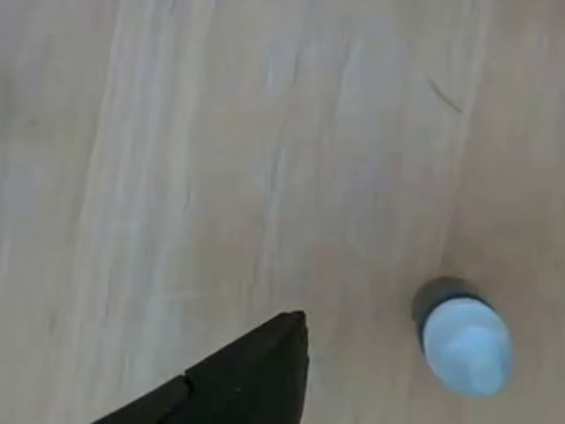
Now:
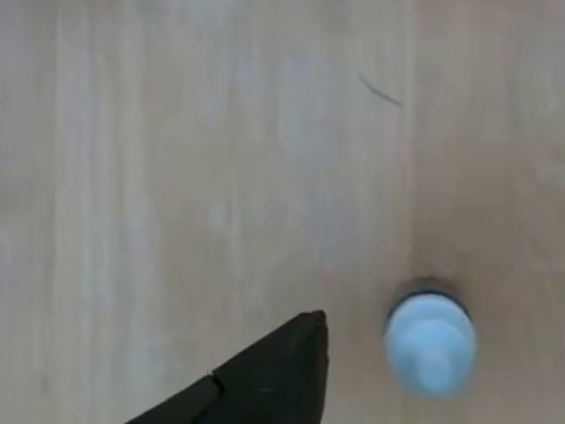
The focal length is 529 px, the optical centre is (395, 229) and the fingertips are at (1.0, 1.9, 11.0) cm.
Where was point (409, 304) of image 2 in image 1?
[449, 305]
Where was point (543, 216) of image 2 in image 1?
out of view
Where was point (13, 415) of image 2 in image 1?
[14, 349]
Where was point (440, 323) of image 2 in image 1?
[484, 330]
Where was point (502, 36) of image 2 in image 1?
out of view
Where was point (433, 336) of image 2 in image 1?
[480, 342]
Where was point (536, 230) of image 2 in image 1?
[563, 250]
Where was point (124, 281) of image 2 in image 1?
[154, 231]
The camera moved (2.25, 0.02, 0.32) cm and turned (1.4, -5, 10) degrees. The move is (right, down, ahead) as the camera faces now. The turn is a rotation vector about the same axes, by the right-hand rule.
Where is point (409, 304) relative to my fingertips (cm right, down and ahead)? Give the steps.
In image 1: (449, 305)
Lens distortion: small
Corrected for the turn = (449, 305) rotated by (-1.4, 5, -10) degrees = (510, 305)
Disparity in x = 510 - 409 = 101 px
Pixels from centre = 510 - 395 = 115 px
Depth = (focal length * move right - pixels from centre * move ahead) / disparity = (529 * 2.25 - 115 * 0.32) / 101 = (1190.25 - 36.8) / 101 = 1153.45 / 101 = 11.4 cm
Right of the camera = (x - centre x) * depth / focal length = (409 - 395) * 11.4 / 529 = 0.3 cm
Down from the camera = (y - centre y) * depth / focal length = (304 - 229) * 11.4 / 529 = 1.6 cm
Offset = (right, down, depth) - fingertips = (0.3, 1.6, 11.4) - (1.0, 1.9, 11.0) = (-0.7, -0.3, 0.4) cm
Would closing now pinch that exact spot? maybe
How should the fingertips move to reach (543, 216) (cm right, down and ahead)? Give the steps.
In image 1: out of view, so can't triangulate
Depth by eye: about 13.6 cm
Right of the camera = (x - centre x) * depth / focal length = (543 - 395) * 13.6 / 529 = 3.8 cm
Down from the camera = (y - centre y) * depth / focal length = (216 - 229) * 13.6 / 529 = -0.3 cm
Offset = (right, down, depth) - fingertips = (3.8, -0.3, 13.6) - (1.0, 1.9, 11.0) = (2.8, -2.2, 2.6) cm
Would closing now pinch that exact spot? no
